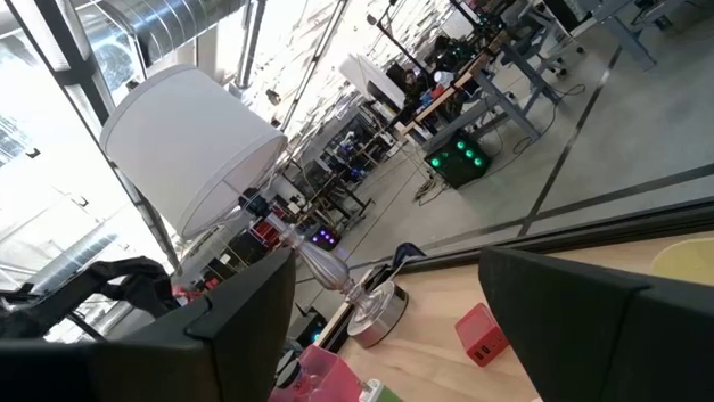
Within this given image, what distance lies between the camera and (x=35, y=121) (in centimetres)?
281.8

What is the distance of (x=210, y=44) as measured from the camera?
351.4cm

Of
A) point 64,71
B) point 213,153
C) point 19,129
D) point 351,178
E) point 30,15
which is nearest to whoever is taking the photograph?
point 213,153

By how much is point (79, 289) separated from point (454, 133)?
3.188 meters

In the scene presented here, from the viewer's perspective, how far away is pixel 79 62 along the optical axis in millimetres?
1772

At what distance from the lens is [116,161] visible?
604mm

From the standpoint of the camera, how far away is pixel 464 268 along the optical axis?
1.932ft

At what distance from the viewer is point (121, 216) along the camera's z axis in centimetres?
460.8

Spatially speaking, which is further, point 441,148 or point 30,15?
point 441,148

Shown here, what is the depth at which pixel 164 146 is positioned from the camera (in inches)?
21.91

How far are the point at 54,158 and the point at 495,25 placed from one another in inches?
157.31

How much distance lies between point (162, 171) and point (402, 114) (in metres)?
2.929

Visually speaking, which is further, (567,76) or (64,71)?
(567,76)

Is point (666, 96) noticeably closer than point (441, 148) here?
Yes

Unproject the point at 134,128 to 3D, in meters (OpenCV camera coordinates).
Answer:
(-0.340, -0.112, 0.564)

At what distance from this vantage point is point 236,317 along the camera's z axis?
6.6 centimetres

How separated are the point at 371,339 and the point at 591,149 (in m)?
2.279

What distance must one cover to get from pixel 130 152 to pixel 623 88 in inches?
120.55

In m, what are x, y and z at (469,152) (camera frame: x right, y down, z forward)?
(1.032, -0.449, 3.378)

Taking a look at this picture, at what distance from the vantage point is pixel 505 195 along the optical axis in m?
2.792

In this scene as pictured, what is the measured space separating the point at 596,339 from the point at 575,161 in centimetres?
267.2

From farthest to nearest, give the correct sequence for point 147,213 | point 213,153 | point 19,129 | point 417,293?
point 147,213 > point 19,129 > point 417,293 > point 213,153

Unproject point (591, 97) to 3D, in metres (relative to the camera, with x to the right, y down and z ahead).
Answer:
(1.832, -0.809, 2.855)
